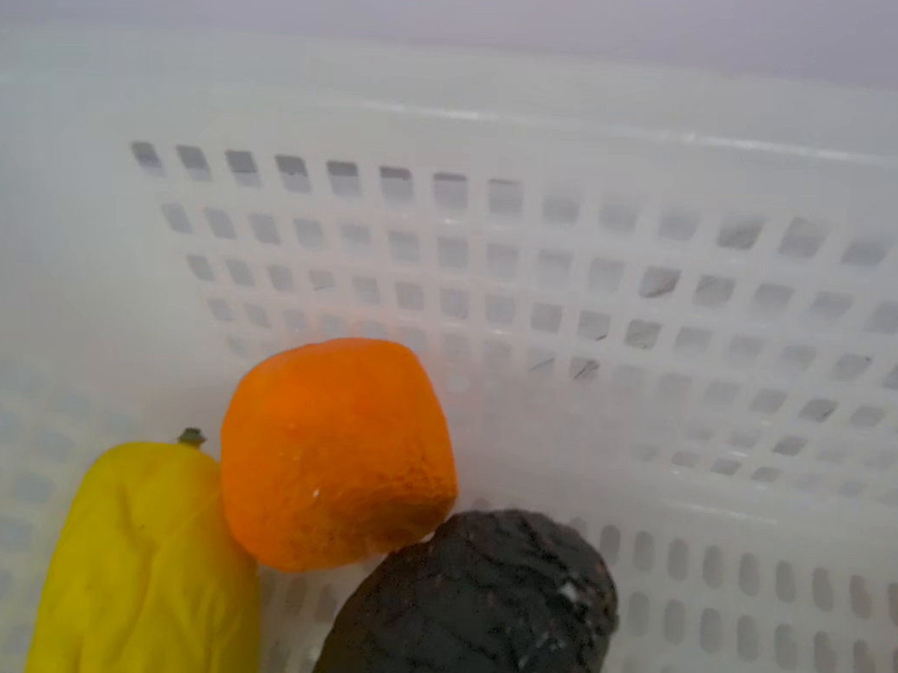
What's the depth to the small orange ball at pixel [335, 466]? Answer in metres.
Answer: 0.124m
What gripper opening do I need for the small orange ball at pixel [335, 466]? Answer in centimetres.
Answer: 5.1cm
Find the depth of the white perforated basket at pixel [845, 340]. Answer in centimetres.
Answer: 11.5cm
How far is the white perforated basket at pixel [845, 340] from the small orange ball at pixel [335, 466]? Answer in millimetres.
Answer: 106mm
